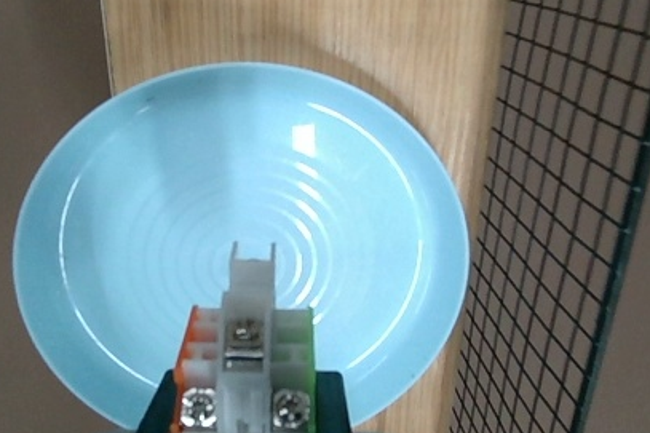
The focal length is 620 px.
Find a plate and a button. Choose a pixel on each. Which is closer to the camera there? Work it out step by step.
Plate: at (176, 238), depth ≈ 26.4 cm
Button: at (249, 357), depth ≈ 12.3 cm
Compare the depths: 12.3 < 26.4
Answer: button
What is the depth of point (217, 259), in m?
0.269
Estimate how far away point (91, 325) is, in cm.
27.4
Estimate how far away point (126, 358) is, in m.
0.283
